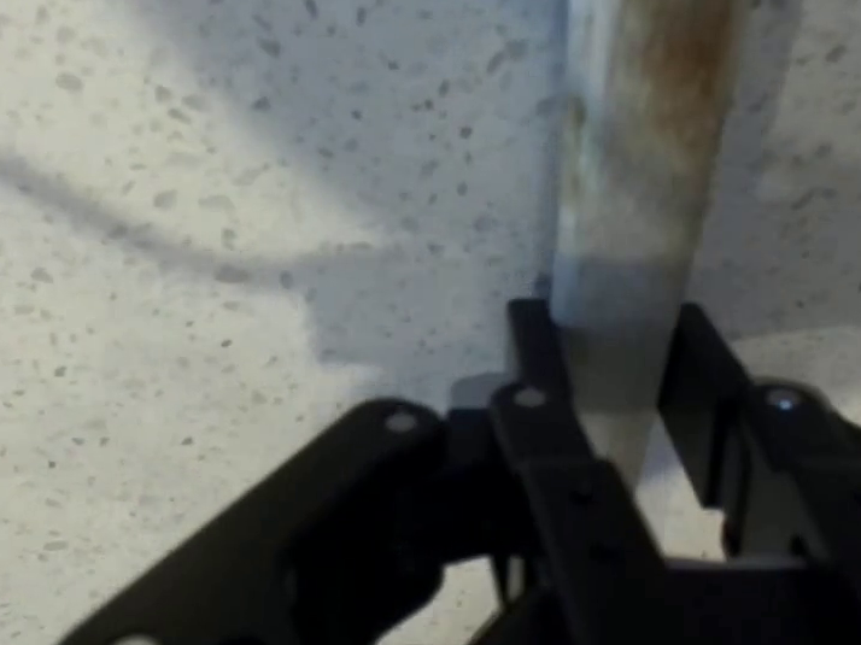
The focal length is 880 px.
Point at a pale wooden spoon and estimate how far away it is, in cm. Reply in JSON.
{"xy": [657, 93], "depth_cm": 12.5}
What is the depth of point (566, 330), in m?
0.155
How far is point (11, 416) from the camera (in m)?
0.177
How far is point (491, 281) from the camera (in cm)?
16.9
